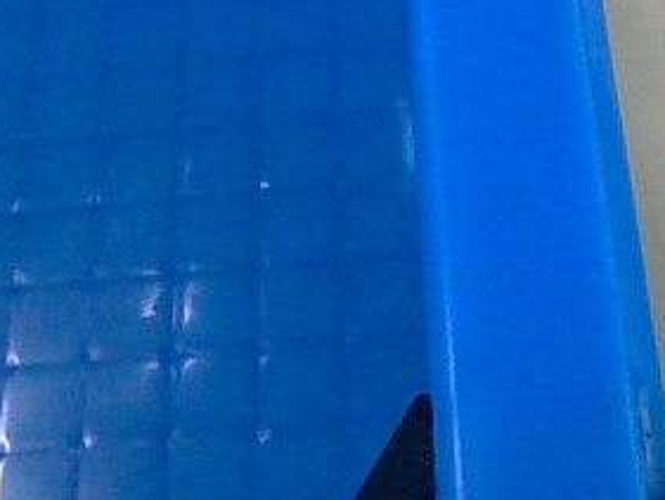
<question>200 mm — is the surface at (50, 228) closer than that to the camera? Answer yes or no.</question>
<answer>no</answer>
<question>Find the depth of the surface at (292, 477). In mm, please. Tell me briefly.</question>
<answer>Roughly 228 mm from the viewpoint.</answer>
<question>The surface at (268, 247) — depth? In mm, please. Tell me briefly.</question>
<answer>Close to 250 mm.</answer>
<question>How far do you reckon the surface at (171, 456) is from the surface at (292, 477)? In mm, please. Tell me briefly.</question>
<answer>Estimated: 30 mm.</answer>
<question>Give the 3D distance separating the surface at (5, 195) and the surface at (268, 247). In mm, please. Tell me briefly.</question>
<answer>Roughly 74 mm in a straight line.</answer>
